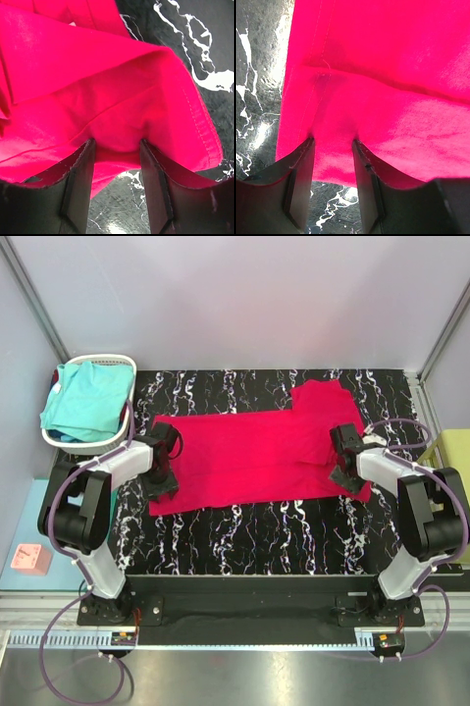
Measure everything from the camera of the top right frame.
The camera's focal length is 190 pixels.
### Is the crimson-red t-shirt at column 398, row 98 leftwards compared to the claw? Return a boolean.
false

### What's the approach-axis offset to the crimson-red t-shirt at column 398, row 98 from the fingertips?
~11mm

